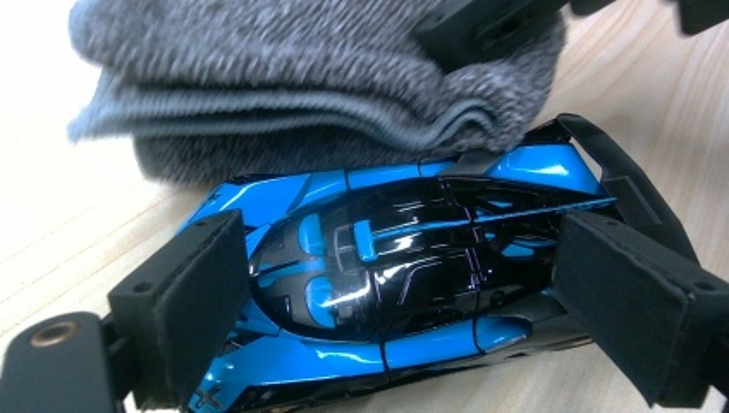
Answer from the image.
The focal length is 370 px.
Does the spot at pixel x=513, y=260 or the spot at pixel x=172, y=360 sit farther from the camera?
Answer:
the spot at pixel x=513, y=260
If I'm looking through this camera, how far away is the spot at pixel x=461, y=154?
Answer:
12.4 cm
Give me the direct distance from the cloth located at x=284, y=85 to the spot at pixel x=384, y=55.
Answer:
3.0 cm
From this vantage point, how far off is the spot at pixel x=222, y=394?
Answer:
8.5 cm
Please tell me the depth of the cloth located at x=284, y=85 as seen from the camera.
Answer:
9.9 cm
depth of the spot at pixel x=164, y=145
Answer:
11.3 cm
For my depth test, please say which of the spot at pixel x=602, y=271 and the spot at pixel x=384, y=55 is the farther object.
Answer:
the spot at pixel x=384, y=55
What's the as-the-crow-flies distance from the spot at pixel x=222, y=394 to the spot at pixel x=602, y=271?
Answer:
8.6 cm
